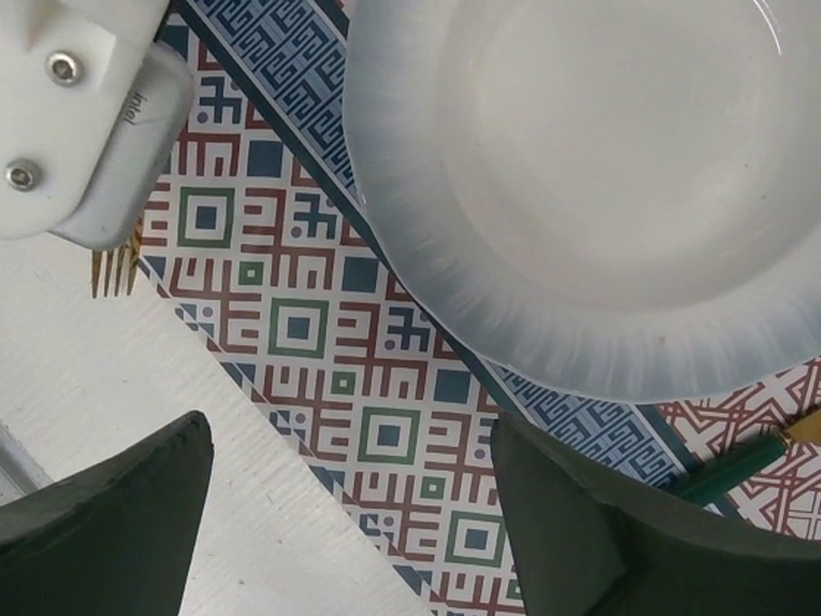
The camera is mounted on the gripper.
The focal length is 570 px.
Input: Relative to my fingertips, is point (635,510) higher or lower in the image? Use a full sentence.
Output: Point (635,510) is lower in the image.
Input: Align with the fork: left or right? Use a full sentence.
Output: Compared with the jaws, the fork is off to the left.
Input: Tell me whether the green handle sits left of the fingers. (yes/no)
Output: No.
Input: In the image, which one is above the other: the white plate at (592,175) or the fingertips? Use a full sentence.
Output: In the image, the white plate at (592,175) is above the fingertips.
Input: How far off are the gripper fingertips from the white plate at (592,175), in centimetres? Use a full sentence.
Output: The gap between the jaw tips and the white plate is about 14.6 cm.
